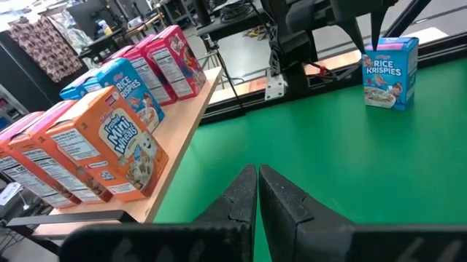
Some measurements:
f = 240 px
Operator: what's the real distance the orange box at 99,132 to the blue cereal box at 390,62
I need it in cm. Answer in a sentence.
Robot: That's roughly 43.9 centimeters.
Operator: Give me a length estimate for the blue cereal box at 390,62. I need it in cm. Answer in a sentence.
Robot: I'd guess 12.4 centimeters.
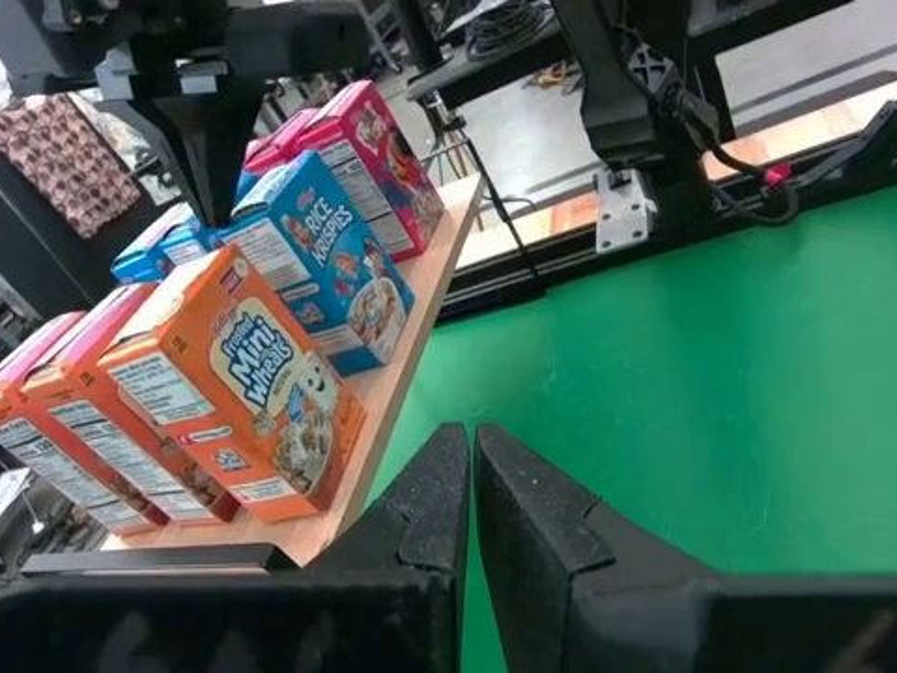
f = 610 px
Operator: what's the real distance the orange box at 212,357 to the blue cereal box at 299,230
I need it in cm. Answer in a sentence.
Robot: That's roughly 10.5 centimeters.
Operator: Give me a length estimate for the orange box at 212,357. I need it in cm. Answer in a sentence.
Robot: I'd guess 12.6 centimeters.
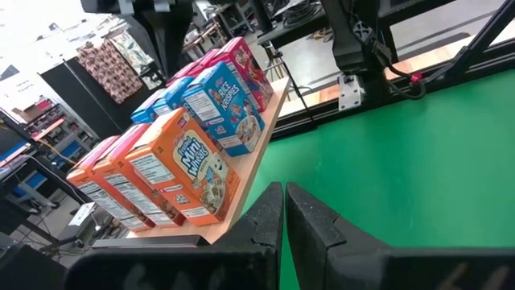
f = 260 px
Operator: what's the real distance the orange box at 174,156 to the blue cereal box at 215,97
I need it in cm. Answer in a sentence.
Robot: That's roughly 11.3 centimeters.
